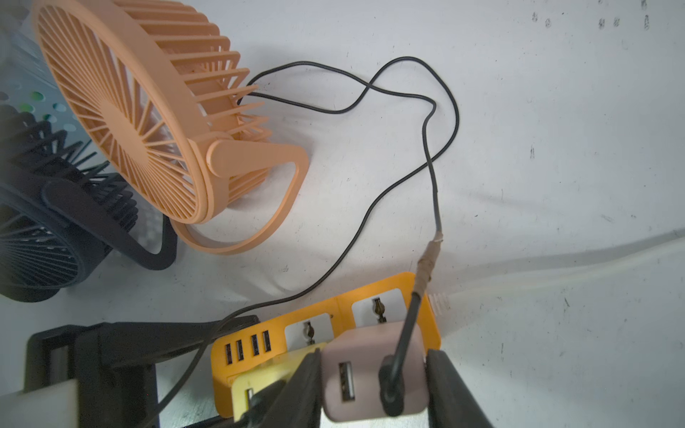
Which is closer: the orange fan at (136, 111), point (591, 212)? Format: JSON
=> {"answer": "orange fan at (136, 111)"}
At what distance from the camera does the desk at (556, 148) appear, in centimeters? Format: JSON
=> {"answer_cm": 18.7}
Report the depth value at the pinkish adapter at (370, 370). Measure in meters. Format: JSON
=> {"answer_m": 0.075}
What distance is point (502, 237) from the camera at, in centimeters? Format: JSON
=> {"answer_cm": 18.0}
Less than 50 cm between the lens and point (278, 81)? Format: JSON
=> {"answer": true}
